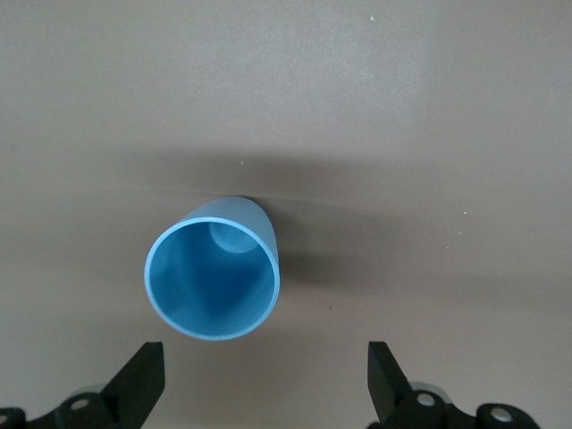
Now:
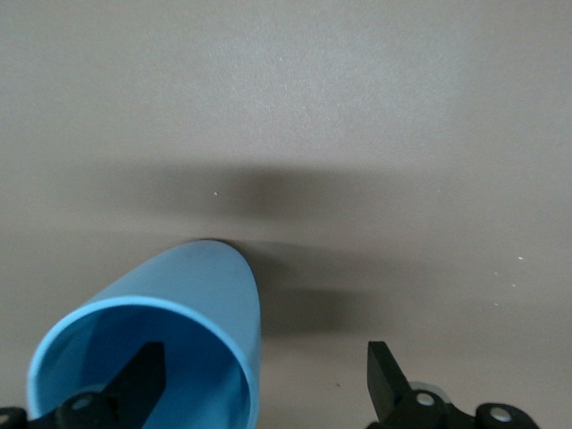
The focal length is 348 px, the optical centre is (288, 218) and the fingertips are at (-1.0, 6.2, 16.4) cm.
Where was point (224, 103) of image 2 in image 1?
[249, 97]
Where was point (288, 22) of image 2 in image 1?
[296, 37]
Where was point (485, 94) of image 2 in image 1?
[439, 91]
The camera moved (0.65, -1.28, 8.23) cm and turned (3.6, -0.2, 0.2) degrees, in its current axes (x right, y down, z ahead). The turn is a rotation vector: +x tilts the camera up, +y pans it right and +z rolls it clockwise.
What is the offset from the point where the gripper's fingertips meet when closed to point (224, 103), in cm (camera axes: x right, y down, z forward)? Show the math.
Match in image 1: (249, 97)
Lens distortion: small
With the camera's turn undone = (249, 97) rotated by (-3.6, 0.2, -0.2) degrees = (251, 121)
Parallax in x = 251 - 224 = 27 px
Pixels from centre = 251 - 288 = -37 px
Depth = (focal length * move right - pixels from centre * move ahead) / parallax = (348 * 0.65 - (-37) * 8.23) / 27 = (226.2 - (-304.51)) / 27 = 530.71 / 27 = 19.7 cm
Right of the camera = (x - centre x) * depth / focal length = (224 - 288) * 19.7 / 348 = -3.6 cm
Down from the camera = (y - centre y) * depth / focal length = (103 - 218) * 19.7 / 348 = -6.5 cm
From the fingertips = (right, down, depth) - fingertips = (-3.6, -6.5, 19.7) - (-1.0, 6.2, 16.4) = (-2.6, -12.7, 3.3) cm
Between the fingers? no
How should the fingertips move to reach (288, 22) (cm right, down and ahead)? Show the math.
Match in image 1: (296, 37)
Lens distortion: small
With the camera's turn undone = (296, 37) rotated by (-3.6, 0.2, -0.2) degrees = (296, 64)
Parallax in y = 64 - 22 = 42 px
Pixels from centre = 64 - 218 = -154 px
Depth = (focal length * move down - pixels from centre * move ahead) / parallax = (348 * (-1.28) - (-154) * 8.23) / 42 = (-445.44 - (-1267.42)) / 42 = 821.98 / 42 = 19.6 cm
Right of the camera = (x - centre x) * depth / focal length = (288 - 288) * 19.6 / 348 = 0.0 cm
Down from the camera = (y - centre y) * depth / focal length = (22 - 218) * 19.6 / 348 = -11.0 cm
From the fingertips = (right, down, depth) - fingertips = (0.0, -11.0, 19.6) - (-1.0, 6.2, 16.4) = (1.0, -17.2, 3.2) cm
Between the fingers? no
